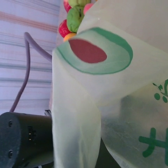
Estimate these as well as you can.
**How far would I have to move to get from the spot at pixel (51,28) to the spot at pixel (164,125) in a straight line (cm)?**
approx 69.6cm

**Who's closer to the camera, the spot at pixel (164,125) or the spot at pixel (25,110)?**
Going with the spot at pixel (164,125).

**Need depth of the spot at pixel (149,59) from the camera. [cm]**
Around 22.6cm.

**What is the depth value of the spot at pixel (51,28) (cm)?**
Around 72.5cm.

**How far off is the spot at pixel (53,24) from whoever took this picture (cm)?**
The camera is 72.3cm from the spot at pixel (53,24).

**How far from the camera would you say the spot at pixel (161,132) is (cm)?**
19.2cm or so.

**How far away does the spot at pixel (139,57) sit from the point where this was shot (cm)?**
About 23.0cm.

